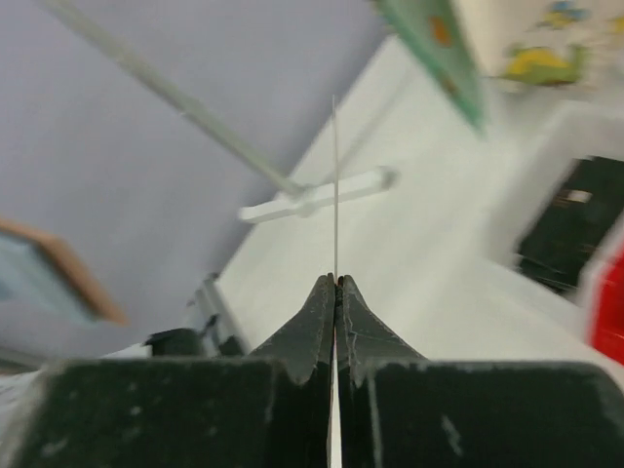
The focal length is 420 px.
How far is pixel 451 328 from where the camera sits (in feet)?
1.423

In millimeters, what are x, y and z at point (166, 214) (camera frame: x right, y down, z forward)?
(-275, -38, 820)

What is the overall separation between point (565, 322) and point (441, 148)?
312 mm

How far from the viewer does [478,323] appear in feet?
1.360

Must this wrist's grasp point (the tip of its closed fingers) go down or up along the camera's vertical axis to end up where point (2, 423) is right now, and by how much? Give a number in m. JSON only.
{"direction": "down", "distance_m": 0.201}

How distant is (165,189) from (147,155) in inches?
2.73

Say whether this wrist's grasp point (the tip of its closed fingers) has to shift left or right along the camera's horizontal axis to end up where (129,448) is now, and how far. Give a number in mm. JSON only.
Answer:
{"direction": "left", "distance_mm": 22}

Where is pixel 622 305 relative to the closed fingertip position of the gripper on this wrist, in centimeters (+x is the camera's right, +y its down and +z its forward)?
(21.2, 3.4, 13.4)

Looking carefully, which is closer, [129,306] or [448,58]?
[448,58]

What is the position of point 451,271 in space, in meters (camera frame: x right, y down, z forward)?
(0.159, 0.043, 0.467)

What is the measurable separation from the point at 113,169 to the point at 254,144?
0.254m

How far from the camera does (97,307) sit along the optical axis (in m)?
0.269

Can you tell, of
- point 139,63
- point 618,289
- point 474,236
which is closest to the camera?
point 618,289

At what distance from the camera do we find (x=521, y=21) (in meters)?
0.284

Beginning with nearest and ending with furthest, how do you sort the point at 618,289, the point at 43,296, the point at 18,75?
the point at 43,296
the point at 618,289
the point at 18,75

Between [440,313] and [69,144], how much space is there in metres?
0.637

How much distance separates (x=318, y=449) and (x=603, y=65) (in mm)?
379

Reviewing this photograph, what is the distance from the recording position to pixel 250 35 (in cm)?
75.6

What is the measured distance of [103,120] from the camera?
0.717m

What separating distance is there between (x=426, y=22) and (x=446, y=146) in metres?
0.224

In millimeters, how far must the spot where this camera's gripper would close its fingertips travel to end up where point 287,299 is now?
529

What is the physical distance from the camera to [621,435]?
0.096ft

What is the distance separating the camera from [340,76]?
85.3 cm

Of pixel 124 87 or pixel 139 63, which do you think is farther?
pixel 124 87

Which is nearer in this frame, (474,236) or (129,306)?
(474,236)

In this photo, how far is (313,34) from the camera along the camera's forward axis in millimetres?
799

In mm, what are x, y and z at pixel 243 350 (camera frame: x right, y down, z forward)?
(-108, 187, 682)
